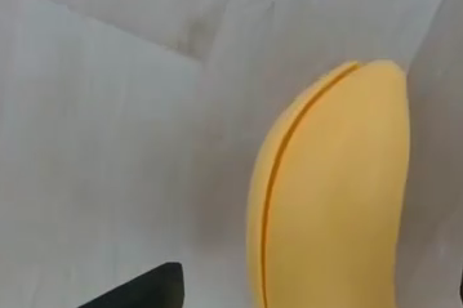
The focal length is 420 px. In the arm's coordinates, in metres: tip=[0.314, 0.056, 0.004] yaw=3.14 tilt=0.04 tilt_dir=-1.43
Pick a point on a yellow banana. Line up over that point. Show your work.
Yellow banana: at (332, 233)
Going straight down, the gripper lands at: (327, 284)
Error right in the image ≈ 0.000 m
Error up in the image ≈ 0.020 m
Image right, in the arm's axes = (cos(yaw), sin(yaw)) = (cos(3.14), sin(3.14)) = (-1.000, 0.002)
Image up, in the arm's axes = (-sin(yaw), cos(yaw)) = (-0.002, -1.000)
Move = error right * image right + error up * image up = 0.000 * (-1.000, 0.002) + 0.020 * (-0.002, -1.000) = (0.000, -0.020) m
Target = tip + move = (0.314, 0.056) + (0.000, -0.020) = (0.314, 0.036) m
Distance to move = sqrt(0.000^2 + (-0.020)^2) = 0.02000 m
Already lined up (within 0.02 m)? 0.02000 >= 0.02, so no
